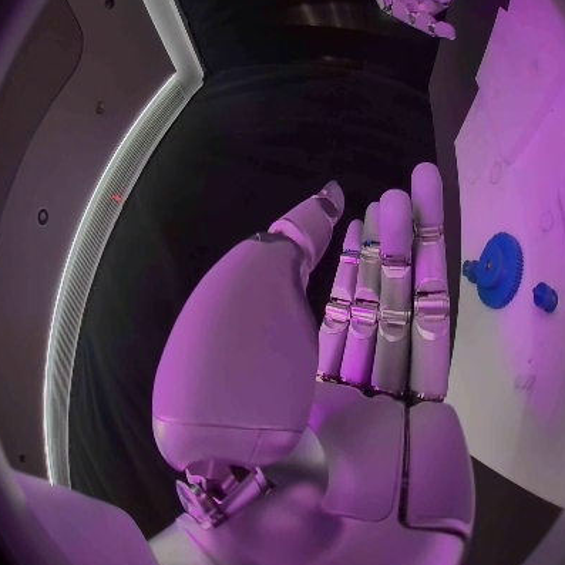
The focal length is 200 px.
Would you say the surface at (231, 81) sits under 64 inches away from the camera?
A. Yes B. No
Answer:
A.
Between the surface at (229, 242) and the surface at (226, 138), which is nearer the lens?
A. the surface at (226, 138) B. the surface at (229, 242)
Answer:
B.
Given the surface at (201, 202) and the surface at (268, 61), return the one farther from the camera.
A. the surface at (268, 61) B. the surface at (201, 202)
Answer:
A.
How far away from the viewer does the surface at (477, 269) sit?
A. 5.5 inches B. 3.8 inches
Answer:
A.
what is distance of the surface at (397, 174) to the camera
A. 11.5 inches B. 16.2 inches C. 22.8 inches
Answer:
C.
Between the surface at (201, 202) and the surface at (231, 81), what's the distance?
A. 118.6 inches B. 34.2 inches C. 51.7 inches D. 78.3 inches
Answer:
B.
